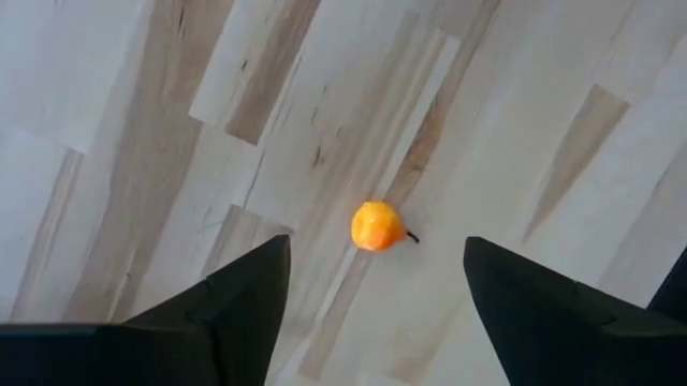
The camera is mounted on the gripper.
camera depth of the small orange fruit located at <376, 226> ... 21 centimeters
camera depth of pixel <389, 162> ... 23 centimeters
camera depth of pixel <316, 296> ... 24 centimeters
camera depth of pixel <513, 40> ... 22 centimeters
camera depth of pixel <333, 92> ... 21 centimeters
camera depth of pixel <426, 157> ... 23 centimeters
